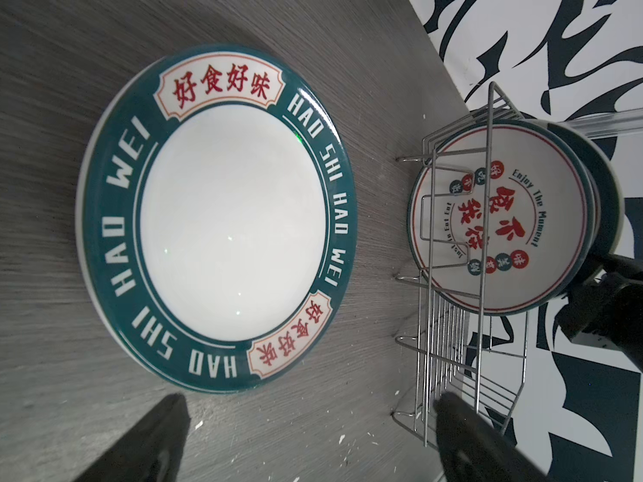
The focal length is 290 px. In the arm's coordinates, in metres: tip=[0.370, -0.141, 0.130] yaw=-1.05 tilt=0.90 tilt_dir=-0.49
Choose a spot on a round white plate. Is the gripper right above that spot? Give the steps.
Round white plate: pixel (217, 218)
Spot straight below the gripper: (175, 340)
Error right in the image ≈ 0.031 m
Error up in the image ≈ 0.065 m
Image right, in the arm's axes = (cos(yaw), sin(yaw)) = (cos(-1.05), sin(-1.05)) = (0.498, -0.867)
Image up, in the arm's axes = (-sin(yaw), cos(yaw)) = (0.867, 0.498)
Move = error right · image right + error up · image up = 0.031 · (0.498, -0.867) + 0.065 · (0.867, 0.498) = (0.072, 0.005) m
Goal = tip + move = (0.370, -0.141) + (0.072, 0.005) = (0.442, -0.136) m
Distance to move = √(0.072² + 0.005²) = 0.072 m
Lined up (within 0.02 m)? 0.072 ≥ 0.02, so no
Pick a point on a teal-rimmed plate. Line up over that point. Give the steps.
Teal-rimmed plate: pixel (604, 188)
Spot straight below the gripper: (175, 340)
Error right in the image ≈ 0.317 m
Error up in the image ≈ 0.095 m
Image right, in the arm's axes = (cos(yaw), sin(yaw)) = (cos(-1.05), sin(-1.05)) = (0.498, -0.867)
Image up, in the arm's axes = (-sin(yaw), cos(yaw)) = (0.867, 0.498)
Move = error right · image right + error up · image up = 0.317 · (0.498, -0.867) + 0.095 · (0.867, 0.498) = (0.240, -0.228) m
Goal = tip + move = (0.370, -0.141) + (0.240, -0.228) = (0.610, -0.369) m
Distance to move = √(0.240² + (-0.228)²) = 0.331 m
Lined up before the move (within 0.02 m)? 0.331 ≥ 0.02, so no
